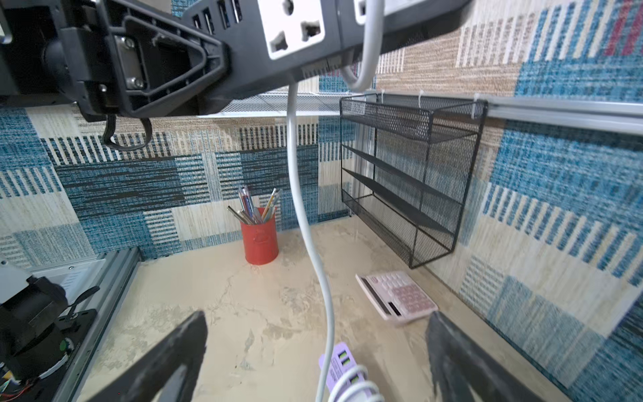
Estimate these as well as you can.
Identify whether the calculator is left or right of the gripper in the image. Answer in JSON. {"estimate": "right"}
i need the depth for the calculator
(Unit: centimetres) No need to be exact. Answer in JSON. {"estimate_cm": 47}
